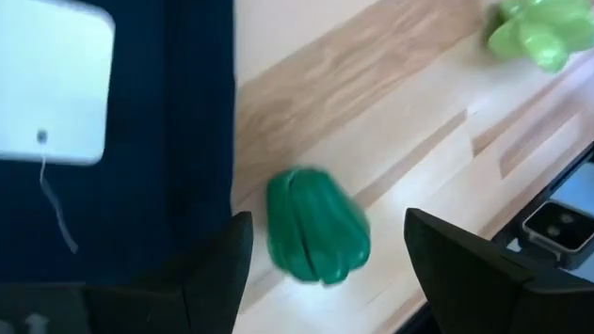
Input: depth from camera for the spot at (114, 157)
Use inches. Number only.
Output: 4.2
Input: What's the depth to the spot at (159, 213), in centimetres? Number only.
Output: 12.1
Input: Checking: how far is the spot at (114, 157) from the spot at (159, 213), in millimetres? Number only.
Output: 27
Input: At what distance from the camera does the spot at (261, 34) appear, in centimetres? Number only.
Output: 13.2
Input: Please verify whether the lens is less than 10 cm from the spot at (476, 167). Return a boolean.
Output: False
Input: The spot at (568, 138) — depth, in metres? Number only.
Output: 0.286
